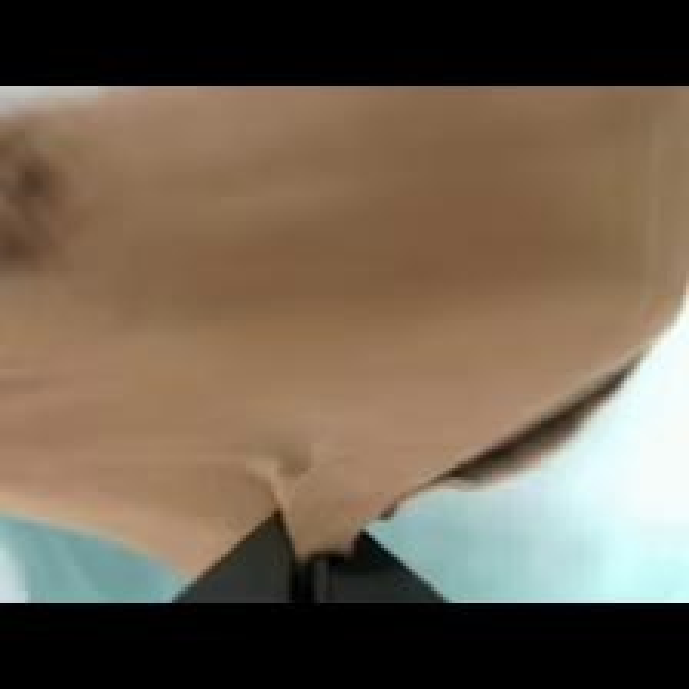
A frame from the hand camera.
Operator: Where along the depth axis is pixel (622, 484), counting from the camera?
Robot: Around 12.8 inches.
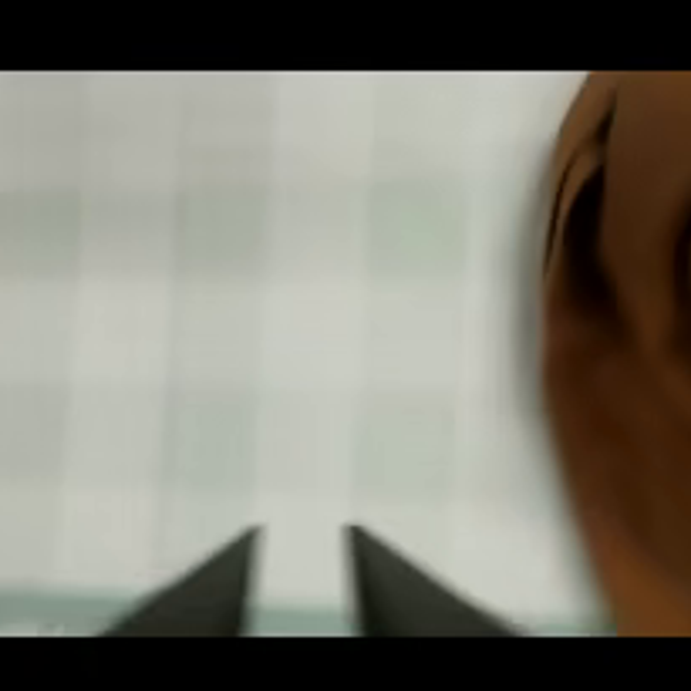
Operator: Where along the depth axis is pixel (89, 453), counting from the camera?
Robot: Around 12.4 inches.
